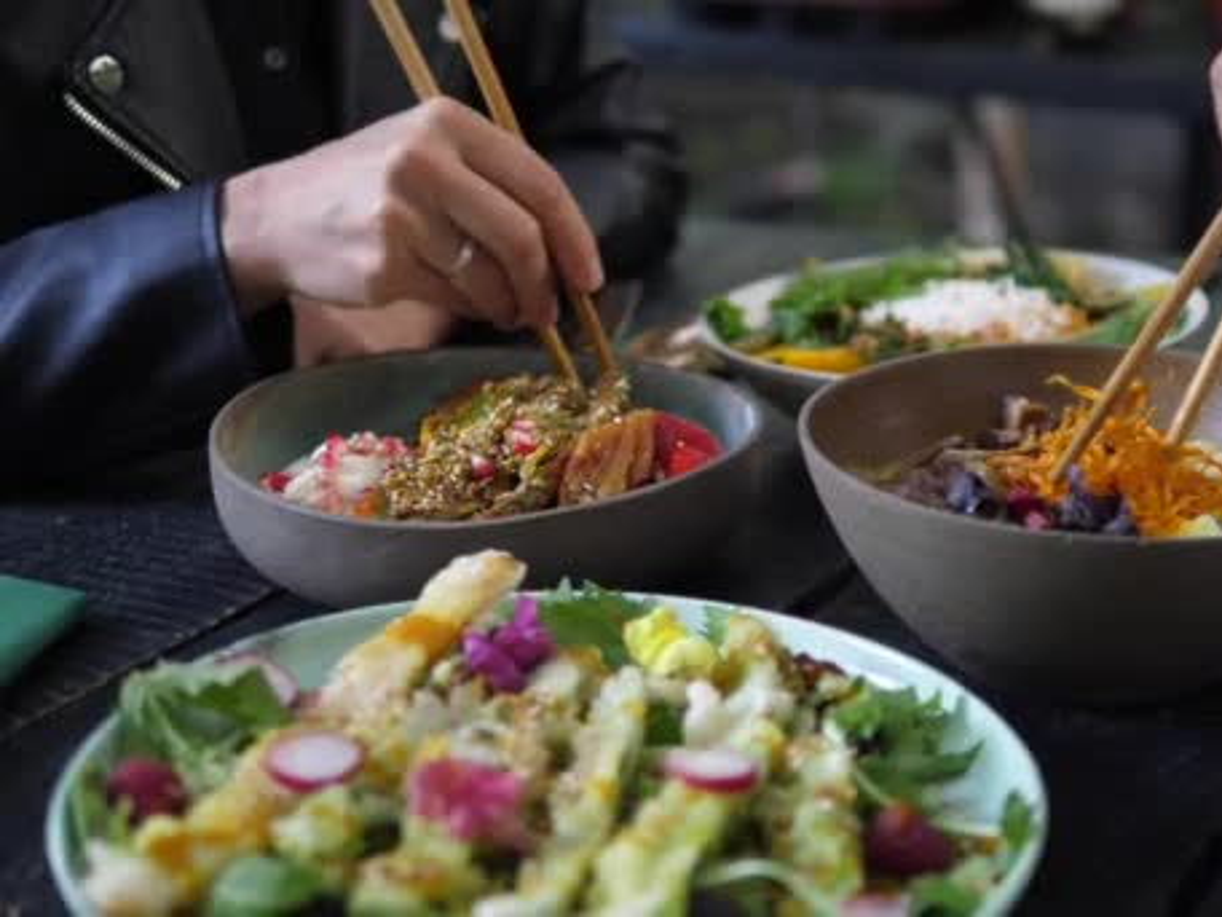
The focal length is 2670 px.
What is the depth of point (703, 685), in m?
0.777
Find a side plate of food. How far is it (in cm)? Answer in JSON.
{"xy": [931, 312], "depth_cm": 114.6}
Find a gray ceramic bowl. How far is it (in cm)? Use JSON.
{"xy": [1089, 577], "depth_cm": 80.9}
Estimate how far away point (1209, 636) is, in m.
0.826
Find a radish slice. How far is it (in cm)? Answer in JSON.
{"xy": [312, 760], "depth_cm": 72.9}
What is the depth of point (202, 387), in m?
1.028
